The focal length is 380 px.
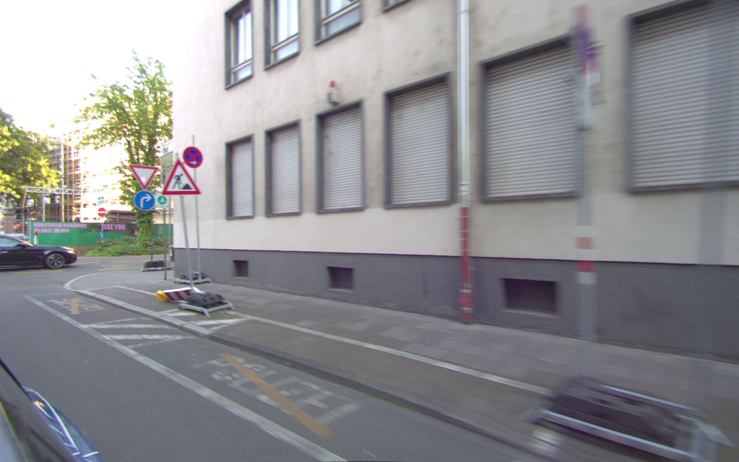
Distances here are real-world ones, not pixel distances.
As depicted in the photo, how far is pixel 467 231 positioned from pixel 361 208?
220 cm

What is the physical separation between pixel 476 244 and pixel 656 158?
237 centimetres

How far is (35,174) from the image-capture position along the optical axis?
48768 millimetres

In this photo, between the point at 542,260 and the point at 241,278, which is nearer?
the point at 542,260

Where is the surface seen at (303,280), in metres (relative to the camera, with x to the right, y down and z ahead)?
(-1.31, 1.06, 8.31)

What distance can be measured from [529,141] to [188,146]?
33.4 ft

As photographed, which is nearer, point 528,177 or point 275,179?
point 528,177

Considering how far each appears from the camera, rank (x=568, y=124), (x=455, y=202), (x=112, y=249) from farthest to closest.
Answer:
1. (x=112, y=249)
2. (x=455, y=202)
3. (x=568, y=124)

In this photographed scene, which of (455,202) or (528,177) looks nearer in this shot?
(528,177)

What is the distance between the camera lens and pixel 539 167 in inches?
208

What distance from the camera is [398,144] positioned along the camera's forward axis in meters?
6.82

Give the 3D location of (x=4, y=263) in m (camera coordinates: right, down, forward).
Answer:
(-14.12, 1.27, 15.06)

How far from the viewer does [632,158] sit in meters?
4.49

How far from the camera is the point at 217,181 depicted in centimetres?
1070

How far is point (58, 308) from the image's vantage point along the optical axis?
7.99 metres

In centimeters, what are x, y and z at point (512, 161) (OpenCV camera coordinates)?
(215, -96, 555)

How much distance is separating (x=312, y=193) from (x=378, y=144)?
194cm

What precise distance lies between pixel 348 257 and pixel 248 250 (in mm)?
3408

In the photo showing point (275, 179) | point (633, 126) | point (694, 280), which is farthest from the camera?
point (275, 179)

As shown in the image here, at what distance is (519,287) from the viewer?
5539 millimetres

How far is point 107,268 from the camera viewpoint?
17629 mm

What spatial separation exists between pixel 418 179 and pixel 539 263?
2.37 meters

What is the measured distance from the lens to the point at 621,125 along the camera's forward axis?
14.9 ft
